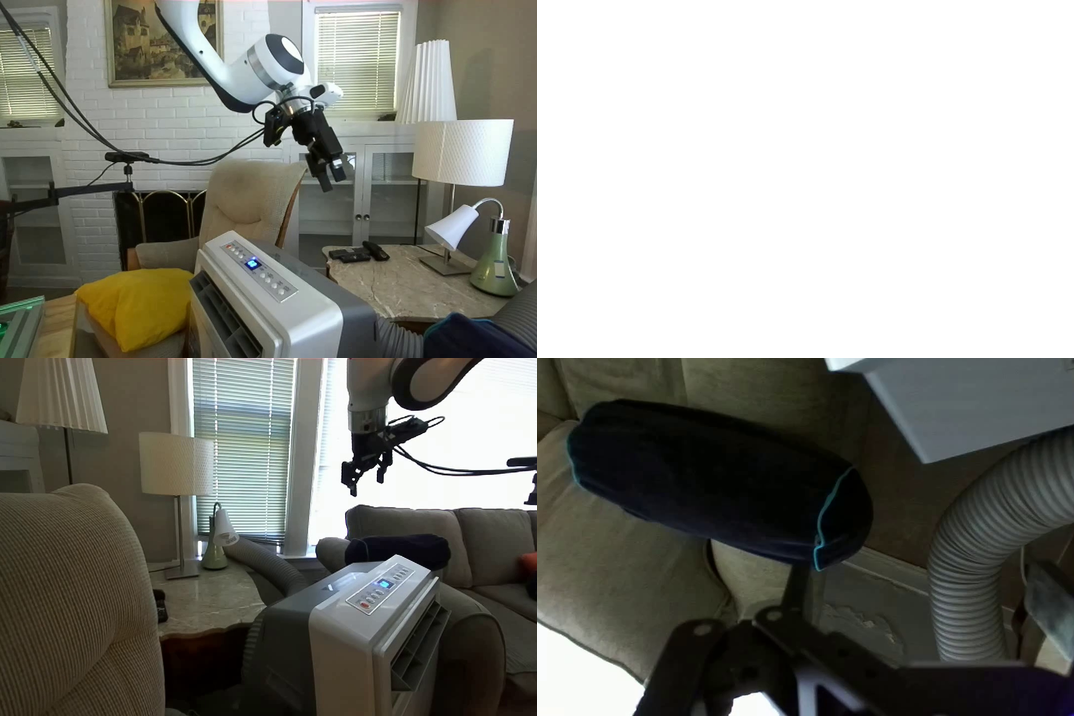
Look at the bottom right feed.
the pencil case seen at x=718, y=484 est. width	16.5 centimeters.
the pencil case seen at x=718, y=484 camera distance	48.1 centimeters.
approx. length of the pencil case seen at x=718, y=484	42.6 centimeters.
